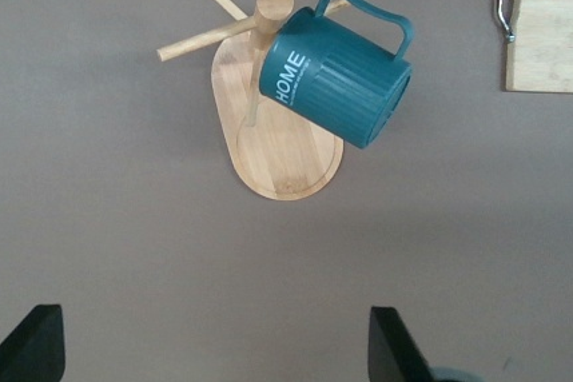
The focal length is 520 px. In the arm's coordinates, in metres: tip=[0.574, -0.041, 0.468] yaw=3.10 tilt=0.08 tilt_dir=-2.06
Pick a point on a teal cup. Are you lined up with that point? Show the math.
Teal cup: pixel (326, 72)
Going straight down, the gripper lands at: (228, 185)
Offset right in the picture ≈ 0.077 m
Offset up in the picture ≈ 0.108 m
Picture right, in the arm's axes = (cos(yaw), sin(yaw)) = (cos(3.10), sin(3.10)) = (-0.999, 0.042)
Picture up, in the arm's axes = (-sin(yaw), cos(yaw)) = (-0.042, -0.999)
Move = offset right · picture right + offset up · picture up = 0.077 · (-0.999, 0.042) + 0.108 · (-0.042, -0.999) = (-0.081, -0.105) m
Goal = tip + move = (0.574, -0.041) + (-0.081, -0.105) = (0.493, -0.146) m
Distance to move = √((-0.081)² + (-0.105)²) = 0.133 m
Lined up (within 0.02 m)? 0.133 ≥ 0.02, so no
